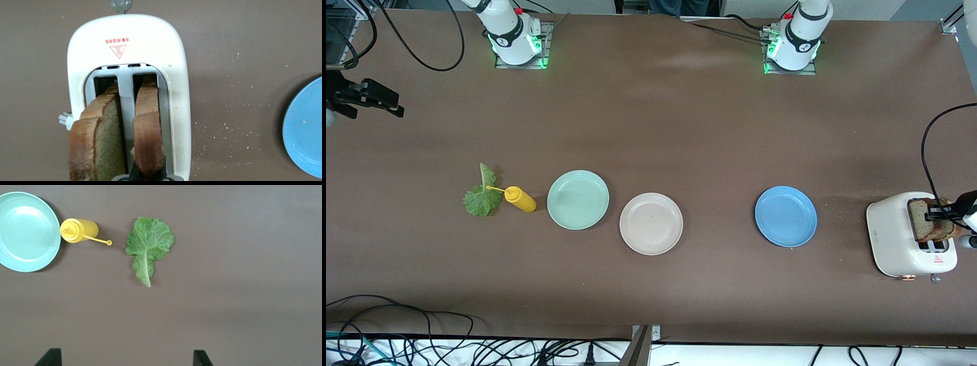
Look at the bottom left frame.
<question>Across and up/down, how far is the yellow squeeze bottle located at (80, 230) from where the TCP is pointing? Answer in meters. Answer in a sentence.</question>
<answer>In the wrist camera view, aligning the jaws with the yellow squeeze bottle located at (80, 230) takes a move of 0.111 m to the left and 0.110 m up.</answer>
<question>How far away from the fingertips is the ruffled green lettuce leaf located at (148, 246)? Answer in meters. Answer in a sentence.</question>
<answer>The ruffled green lettuce leaf located at (148, 246) is located 0.424 m from the end effector's fingertips.</answer>
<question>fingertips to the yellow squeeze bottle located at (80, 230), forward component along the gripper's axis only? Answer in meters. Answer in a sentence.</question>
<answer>The fingertips would come level with the yellow squeeze bottle located at (80, 230) after a forward move of 0.291 m.</answer>
